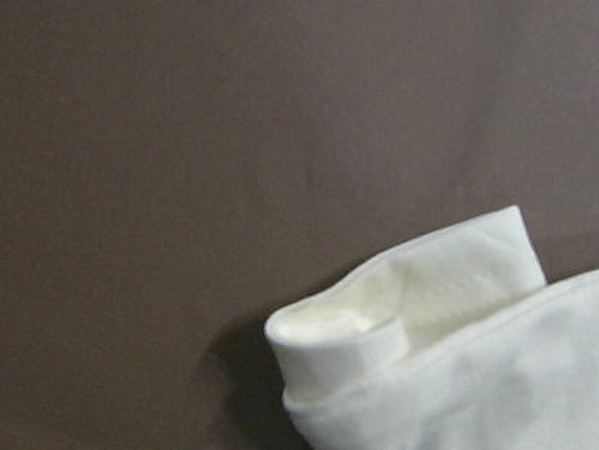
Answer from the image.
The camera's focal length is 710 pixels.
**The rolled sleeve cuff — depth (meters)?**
Estimated at 0.159 meters.

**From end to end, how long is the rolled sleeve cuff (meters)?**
That's around 0.062 meters.

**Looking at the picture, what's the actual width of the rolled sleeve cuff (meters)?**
0.022 meters, roughly.

